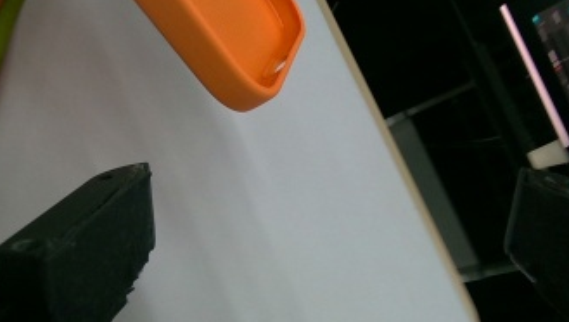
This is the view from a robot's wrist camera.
* **the point at [156, 283] depth (from camera):** 14.8 centimetres
* **distance between the point at [453, 6] and the point at [293, 321]:** 104.3 centimetres
* **distance camera to the point at [293, 321]:** 19.7 centimetres
* **front-most of the point at [379, 66], the point at [196, 289]:** the point at [196, 289]
* **the point at [189, 257] z distance from camera:** 16.4 centimetres
* **true distance the point at [182, 109] to the point at [189, 257]:** 7.5 centimetres
